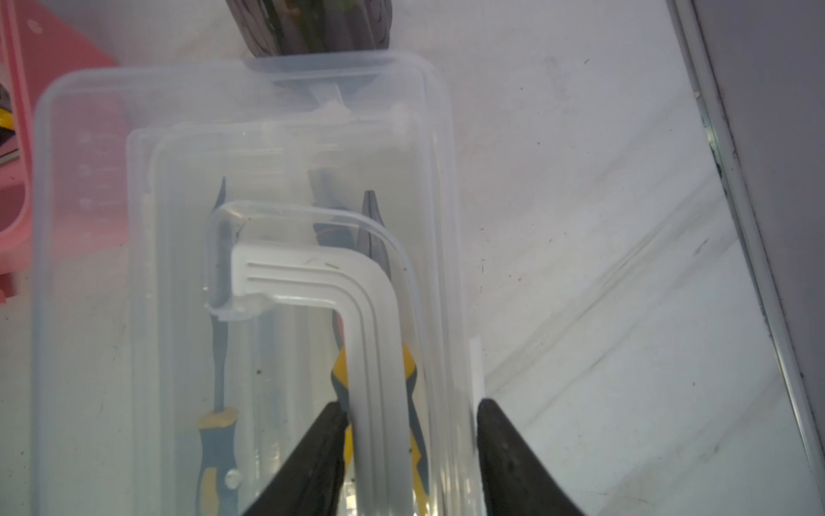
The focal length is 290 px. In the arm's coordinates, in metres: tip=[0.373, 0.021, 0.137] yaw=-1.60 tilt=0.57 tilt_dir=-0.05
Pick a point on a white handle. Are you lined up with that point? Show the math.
White handle: at (370, 312)
Spot straight below the gripper: (408, 418)
Error right in the image: about -0.013 m
Error up in the image: about 0.033 m
Image right, in the arm's axes = (cos(yaw), sin(yaw)) = (cos(-1.60), sin(-1.60)) = (-0.029, -1.000)
Image up, in the arm's axes = (-sin(yaw), cos(yaw)) = (1.000, -0.029)
Move = error right * image right + error up * image up = -0.013 * (-0.029, -1.000) + 0.033 * (1.000, -0.029) = (0.033, 0.012) m
Target = tip + move = (0.373, 0.021) + (0.033, 0.012) = (0.406, 0.033) m
Distance to move = sqrt(0.033^2 + 0.012^2) = 0.035 m
Lined up (within 0.02 m)? 0.035 >= 0.02, so no
